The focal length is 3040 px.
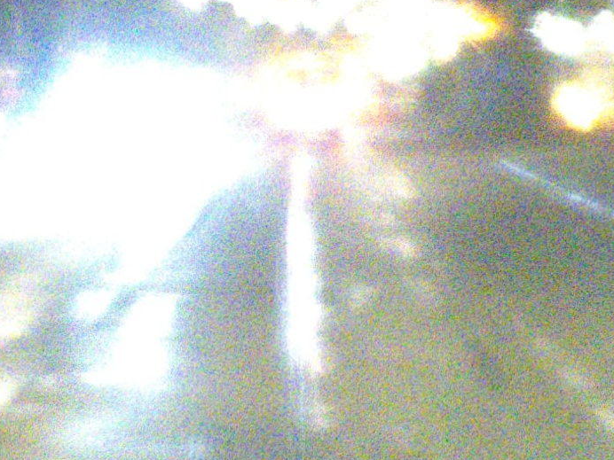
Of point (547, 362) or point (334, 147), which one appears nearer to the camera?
point (547, 362)

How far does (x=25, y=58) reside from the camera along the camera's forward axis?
238ft

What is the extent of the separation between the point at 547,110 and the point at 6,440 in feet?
88.5

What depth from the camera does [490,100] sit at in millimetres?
40218

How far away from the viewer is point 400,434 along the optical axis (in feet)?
46.3

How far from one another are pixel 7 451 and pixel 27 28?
59500 millimetres

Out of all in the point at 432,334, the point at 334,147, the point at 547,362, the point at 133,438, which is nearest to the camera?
the point at 133,438

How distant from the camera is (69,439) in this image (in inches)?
553

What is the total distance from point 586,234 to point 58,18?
34132 mm

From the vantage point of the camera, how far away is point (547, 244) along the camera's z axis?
40360 millimetres

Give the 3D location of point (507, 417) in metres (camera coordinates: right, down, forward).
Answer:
(0.98, 0.91, 14.80)

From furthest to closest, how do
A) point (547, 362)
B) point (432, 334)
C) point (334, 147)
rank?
point (334, 147) > point (432, 334) > point (547, 362)

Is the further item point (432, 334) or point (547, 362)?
point (432, 334)

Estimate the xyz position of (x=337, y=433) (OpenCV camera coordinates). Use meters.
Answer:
(0.14, 0.93, 14.08)

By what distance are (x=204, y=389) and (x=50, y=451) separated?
6.67 feet

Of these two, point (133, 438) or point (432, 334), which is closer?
point (133, 438)

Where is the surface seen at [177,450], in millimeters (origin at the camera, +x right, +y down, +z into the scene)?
(-567, 960, 13379)

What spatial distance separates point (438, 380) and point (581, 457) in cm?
395

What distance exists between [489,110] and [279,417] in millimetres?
25910

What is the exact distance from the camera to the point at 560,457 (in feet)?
43.2

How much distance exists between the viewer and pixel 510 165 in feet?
132

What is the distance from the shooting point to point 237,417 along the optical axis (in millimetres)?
14712

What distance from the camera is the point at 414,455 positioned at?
532 inches
